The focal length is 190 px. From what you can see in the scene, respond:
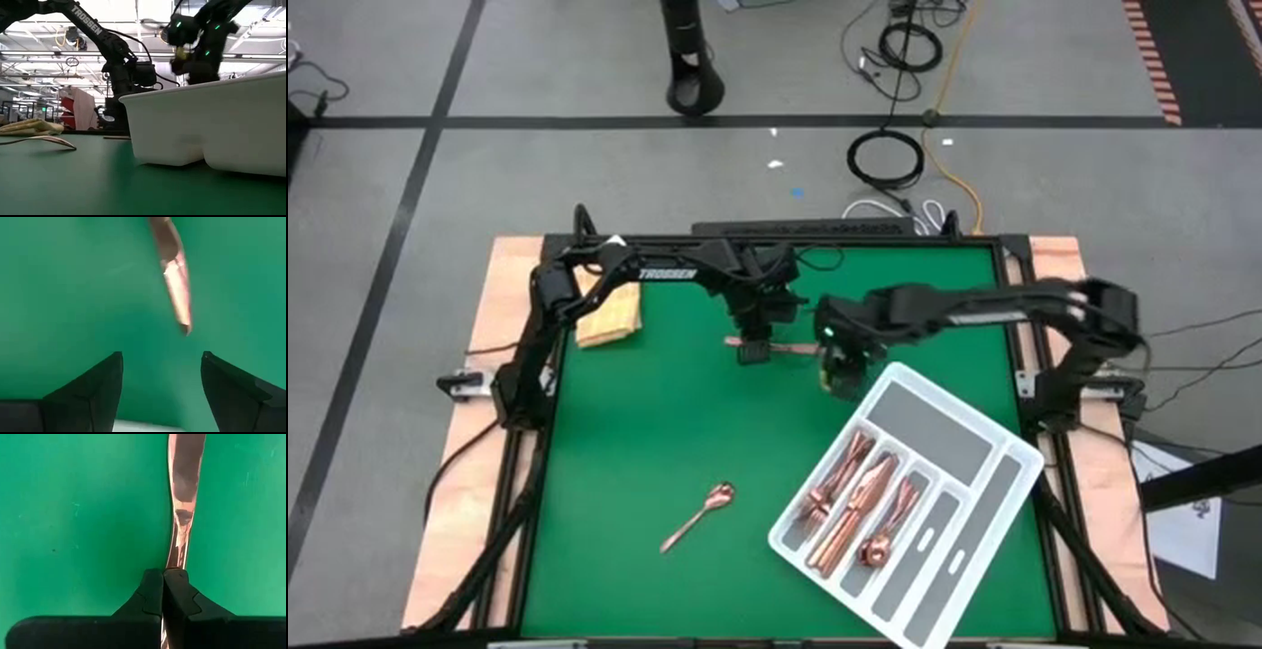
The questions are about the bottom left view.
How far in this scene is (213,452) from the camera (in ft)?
0.31

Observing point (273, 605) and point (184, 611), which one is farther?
point (273, 605)

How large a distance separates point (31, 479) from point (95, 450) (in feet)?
0.10

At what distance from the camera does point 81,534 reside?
0.298ft

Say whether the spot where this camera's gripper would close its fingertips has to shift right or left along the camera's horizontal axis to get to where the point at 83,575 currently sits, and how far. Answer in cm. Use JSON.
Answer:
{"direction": "left", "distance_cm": 4.0}

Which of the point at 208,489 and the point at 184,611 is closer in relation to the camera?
the point at 184,611

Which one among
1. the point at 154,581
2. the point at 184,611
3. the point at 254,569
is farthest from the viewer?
the point at 254,569

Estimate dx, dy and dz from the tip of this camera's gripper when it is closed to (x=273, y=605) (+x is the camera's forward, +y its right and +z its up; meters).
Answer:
(0.001, 0.064, -0.017)

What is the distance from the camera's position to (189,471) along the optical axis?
0.308ft

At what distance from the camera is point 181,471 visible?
0.09 meters

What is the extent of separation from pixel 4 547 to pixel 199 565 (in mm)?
94

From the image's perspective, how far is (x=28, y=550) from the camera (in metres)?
0.09

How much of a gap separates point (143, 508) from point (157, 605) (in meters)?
0.05

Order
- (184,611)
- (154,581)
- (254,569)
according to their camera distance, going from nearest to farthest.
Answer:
1. (184,611)
2. (154,581)
3. (254,569)

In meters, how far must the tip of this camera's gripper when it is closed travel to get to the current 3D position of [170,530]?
0.03

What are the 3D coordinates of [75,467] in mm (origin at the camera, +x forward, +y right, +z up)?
(87, -30, 33)

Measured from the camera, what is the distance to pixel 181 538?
0.10 metres

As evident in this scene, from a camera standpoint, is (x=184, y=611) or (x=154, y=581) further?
(x=154, y=581)

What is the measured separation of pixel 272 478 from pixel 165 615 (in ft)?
0.29

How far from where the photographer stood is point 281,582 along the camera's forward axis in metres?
0.11

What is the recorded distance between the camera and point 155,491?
9.2 centimetres

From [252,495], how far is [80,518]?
88mm

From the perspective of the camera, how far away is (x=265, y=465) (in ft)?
0.33

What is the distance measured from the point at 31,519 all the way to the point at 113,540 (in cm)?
3.7

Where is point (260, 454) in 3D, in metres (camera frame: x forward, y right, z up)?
(0.098, 0.060, 0.045)

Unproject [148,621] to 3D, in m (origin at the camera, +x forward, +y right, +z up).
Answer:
(0.034, 0.001, -0.014)
